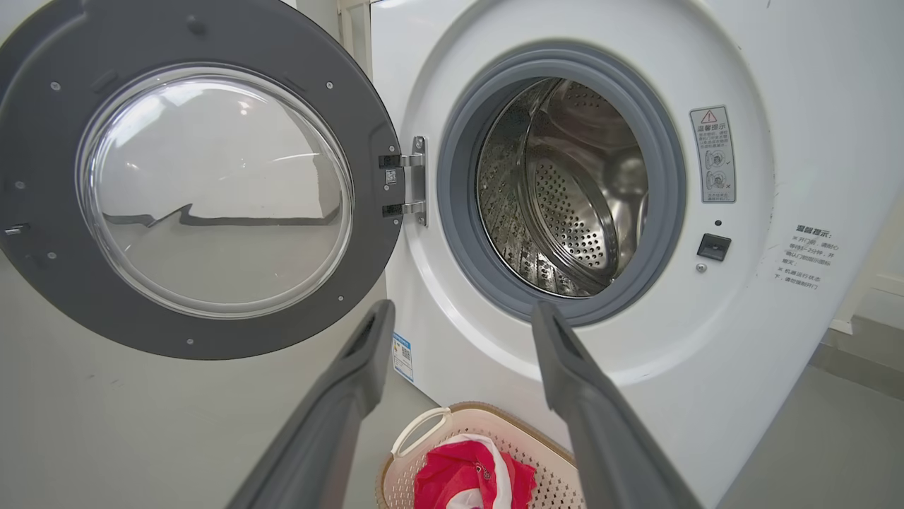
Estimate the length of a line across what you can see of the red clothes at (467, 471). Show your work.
True size ≈ 18.1 cm
Edge pixels: (419, 471), (535, 471)
Apparent size = 535 − 419 = 116 px
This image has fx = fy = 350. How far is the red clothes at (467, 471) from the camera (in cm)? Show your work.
Distance = focal length × true size / apparent size = 350 × 18.1 / 116 = 54.6 cm
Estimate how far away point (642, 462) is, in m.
0.059
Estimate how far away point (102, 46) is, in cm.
32.8
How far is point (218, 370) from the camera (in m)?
0.874
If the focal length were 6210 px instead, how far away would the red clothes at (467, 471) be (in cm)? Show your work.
Distance = focal length × true size / apparent size = 6210 × 18.1 / 116 = 969.0 cm
